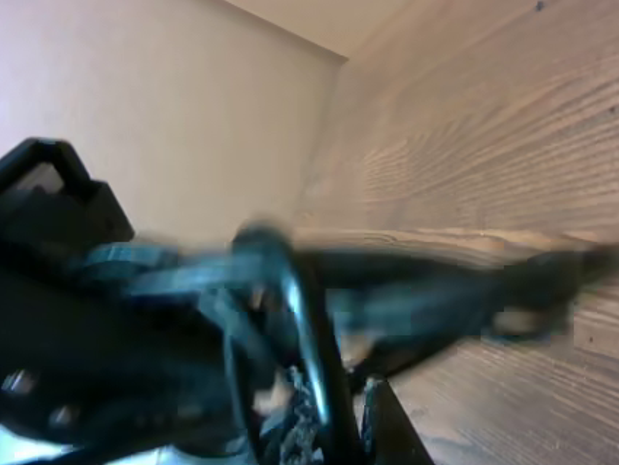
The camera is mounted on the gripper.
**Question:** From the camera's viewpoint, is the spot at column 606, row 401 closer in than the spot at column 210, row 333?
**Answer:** No

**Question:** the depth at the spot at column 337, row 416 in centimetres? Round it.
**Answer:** The camera is 7 cm from the spot at column 337, row 416.

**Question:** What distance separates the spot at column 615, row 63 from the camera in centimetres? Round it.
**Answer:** That's 30 cm.

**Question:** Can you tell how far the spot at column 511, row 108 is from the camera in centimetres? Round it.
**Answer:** That's 40 cm.

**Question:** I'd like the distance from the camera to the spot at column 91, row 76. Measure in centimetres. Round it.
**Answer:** I'd say 96 cm.

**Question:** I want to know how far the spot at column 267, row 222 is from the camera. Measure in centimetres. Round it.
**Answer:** The camera is 105 cm from the spot at column 267, row 222.

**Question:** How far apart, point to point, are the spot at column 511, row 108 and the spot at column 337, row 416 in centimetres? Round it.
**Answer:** Close to 39 cm.

